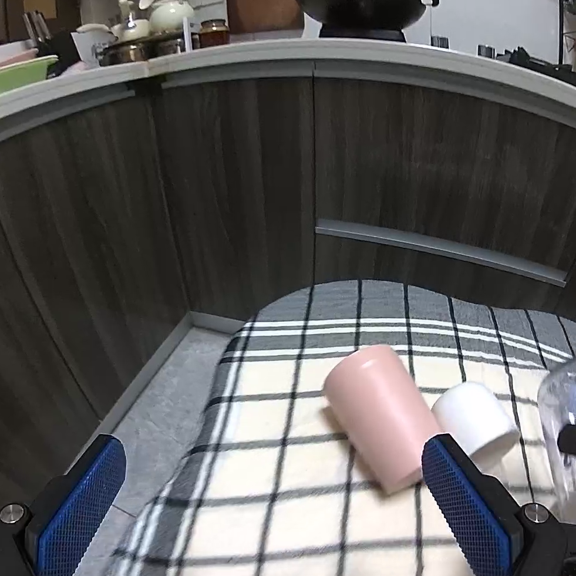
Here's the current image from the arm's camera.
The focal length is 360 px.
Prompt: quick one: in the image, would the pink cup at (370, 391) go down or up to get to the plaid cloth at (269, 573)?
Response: down

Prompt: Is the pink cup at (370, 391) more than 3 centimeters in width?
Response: yes

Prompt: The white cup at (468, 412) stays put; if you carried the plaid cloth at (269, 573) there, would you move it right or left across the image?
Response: right

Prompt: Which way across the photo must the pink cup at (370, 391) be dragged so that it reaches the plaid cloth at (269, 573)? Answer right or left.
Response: left

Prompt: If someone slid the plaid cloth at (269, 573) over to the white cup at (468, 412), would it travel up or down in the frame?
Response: up

